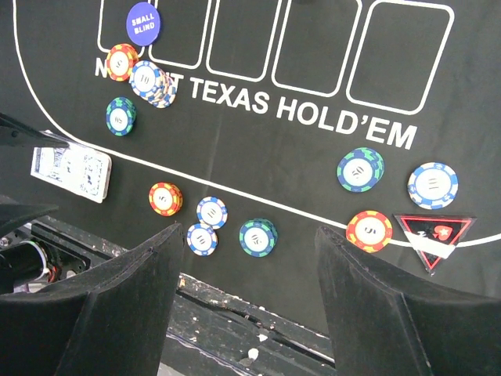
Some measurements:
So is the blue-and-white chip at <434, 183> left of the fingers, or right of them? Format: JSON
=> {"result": "right"}
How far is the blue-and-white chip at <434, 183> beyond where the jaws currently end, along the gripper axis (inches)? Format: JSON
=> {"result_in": 4.1}
